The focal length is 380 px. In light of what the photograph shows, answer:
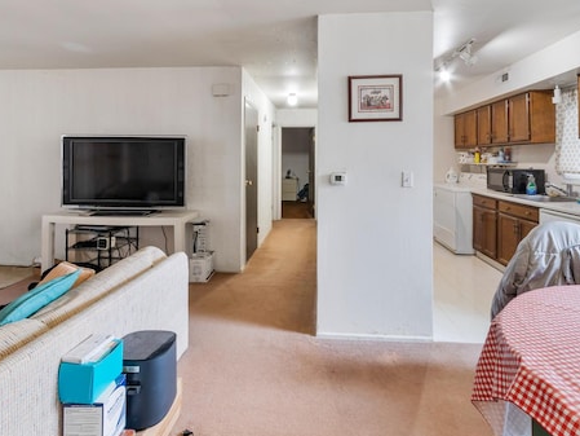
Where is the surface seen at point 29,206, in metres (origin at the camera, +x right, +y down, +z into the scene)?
(-3.12, -0.15, 4.61)

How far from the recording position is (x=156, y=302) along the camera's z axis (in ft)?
6.70

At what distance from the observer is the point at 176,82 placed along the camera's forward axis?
4.32m

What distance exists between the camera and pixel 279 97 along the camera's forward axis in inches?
247

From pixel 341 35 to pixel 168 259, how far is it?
77.9 inches

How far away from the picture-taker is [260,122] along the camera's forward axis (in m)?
5.62

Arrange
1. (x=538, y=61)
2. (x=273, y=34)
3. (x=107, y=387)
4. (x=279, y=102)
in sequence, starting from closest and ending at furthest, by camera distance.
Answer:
(x=107, y=387), (x=273, y=34), (x=538, y=61), (x=279, y=102)

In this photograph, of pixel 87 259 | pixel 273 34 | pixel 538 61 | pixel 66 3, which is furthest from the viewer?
pixel 87 259

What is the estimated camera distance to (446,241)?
5.56m

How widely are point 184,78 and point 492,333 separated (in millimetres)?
4111

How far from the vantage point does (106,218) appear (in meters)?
3.97

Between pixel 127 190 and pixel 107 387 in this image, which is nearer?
pixel 107 387

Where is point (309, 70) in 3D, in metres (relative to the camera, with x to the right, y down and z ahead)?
(0.23, -1.72, 4.39)

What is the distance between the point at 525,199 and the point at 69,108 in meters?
5.18

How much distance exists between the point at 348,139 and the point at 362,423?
181cm

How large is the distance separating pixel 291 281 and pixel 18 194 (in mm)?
3418

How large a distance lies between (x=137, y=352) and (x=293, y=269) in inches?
124

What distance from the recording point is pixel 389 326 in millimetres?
2836

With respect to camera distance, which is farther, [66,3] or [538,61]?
[538,61]

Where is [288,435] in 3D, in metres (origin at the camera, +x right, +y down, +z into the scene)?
(0.00, 1.01, 1.84)

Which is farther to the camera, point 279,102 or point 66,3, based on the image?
point 279,102

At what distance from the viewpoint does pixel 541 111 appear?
13.9 ft

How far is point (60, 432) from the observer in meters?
1.26
